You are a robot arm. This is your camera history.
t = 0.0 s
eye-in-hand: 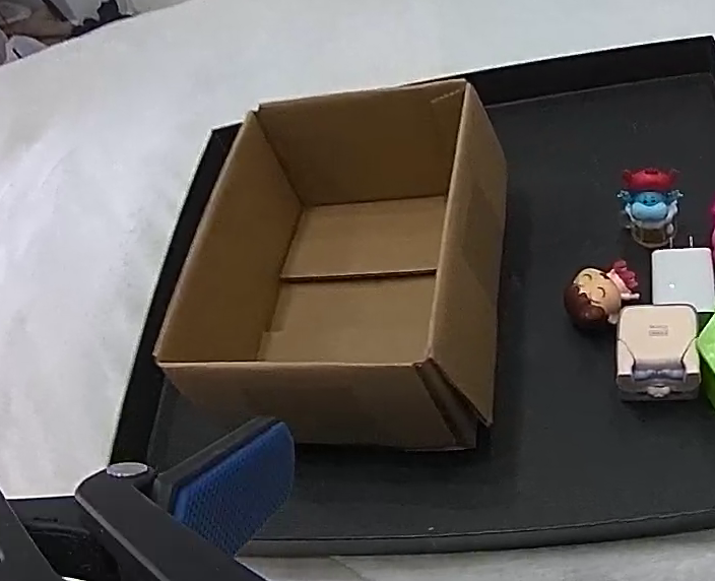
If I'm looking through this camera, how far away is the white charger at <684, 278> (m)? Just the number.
0.391
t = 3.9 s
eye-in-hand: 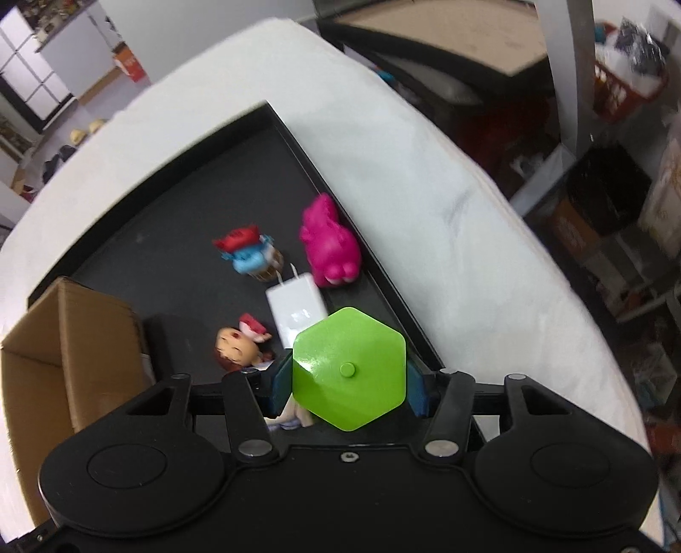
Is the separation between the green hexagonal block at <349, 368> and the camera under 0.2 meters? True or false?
True.
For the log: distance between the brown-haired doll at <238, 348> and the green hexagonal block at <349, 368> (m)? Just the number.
0.101
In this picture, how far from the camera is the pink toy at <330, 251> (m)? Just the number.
0.199
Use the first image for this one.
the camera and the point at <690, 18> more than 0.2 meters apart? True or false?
True.
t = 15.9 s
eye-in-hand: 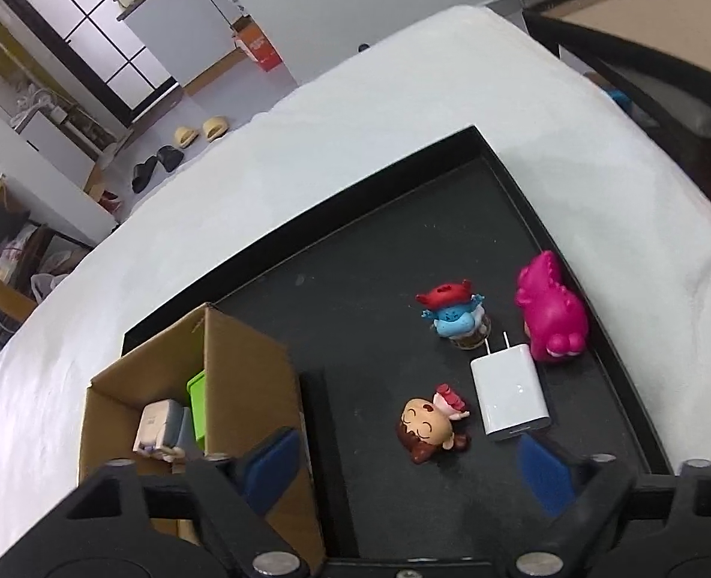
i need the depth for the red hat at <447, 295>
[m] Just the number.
0.238
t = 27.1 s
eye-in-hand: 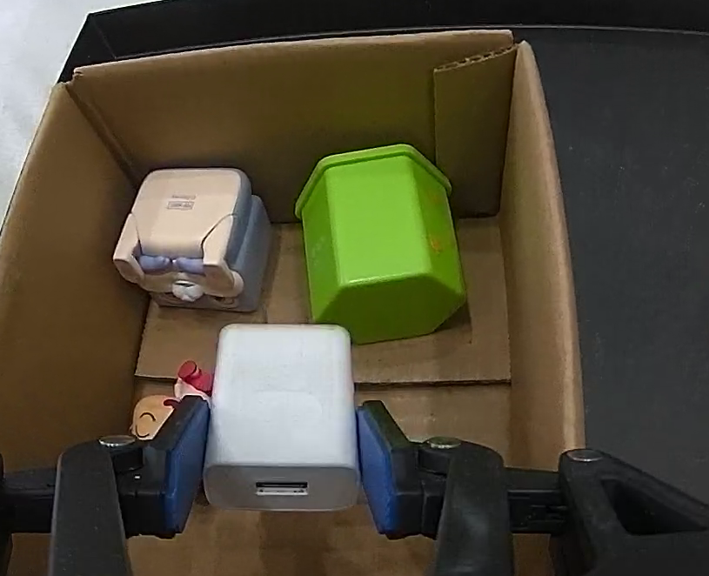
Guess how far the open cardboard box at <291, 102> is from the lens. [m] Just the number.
0.198
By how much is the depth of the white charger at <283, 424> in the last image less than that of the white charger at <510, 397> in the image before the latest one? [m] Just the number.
0.097
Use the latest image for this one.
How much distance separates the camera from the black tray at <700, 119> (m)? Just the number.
0.268
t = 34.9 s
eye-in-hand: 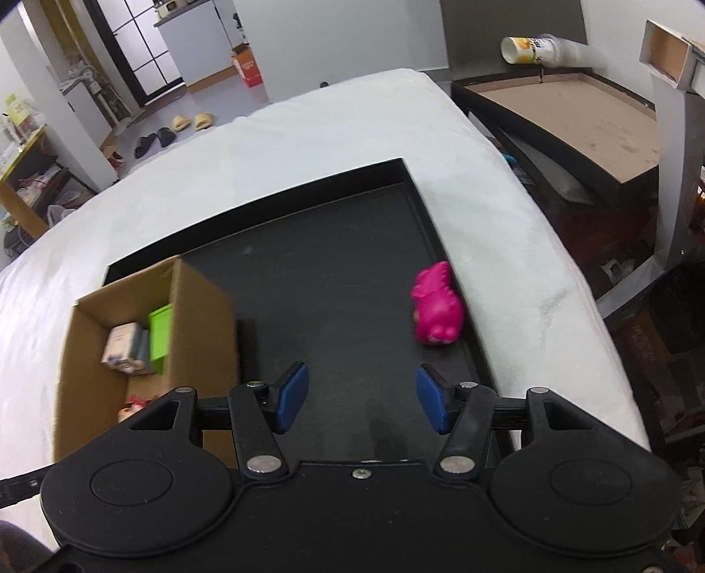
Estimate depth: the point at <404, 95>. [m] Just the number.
0.457
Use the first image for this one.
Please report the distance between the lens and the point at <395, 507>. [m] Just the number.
0.394
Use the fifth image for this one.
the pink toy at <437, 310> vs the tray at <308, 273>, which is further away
tray
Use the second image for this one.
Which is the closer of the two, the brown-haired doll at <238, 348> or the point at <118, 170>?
brown-haired doll at <238, 348>
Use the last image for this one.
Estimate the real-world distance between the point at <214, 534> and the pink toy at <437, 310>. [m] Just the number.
0.209
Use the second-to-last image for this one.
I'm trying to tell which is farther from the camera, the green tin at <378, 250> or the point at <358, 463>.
green tin at <378, 250>
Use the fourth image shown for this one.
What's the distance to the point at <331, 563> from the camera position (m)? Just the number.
0.201
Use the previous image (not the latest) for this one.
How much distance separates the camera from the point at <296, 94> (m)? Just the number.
0.195
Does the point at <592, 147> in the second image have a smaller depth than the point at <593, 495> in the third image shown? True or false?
False.
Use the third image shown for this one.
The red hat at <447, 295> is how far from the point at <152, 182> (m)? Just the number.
2.059
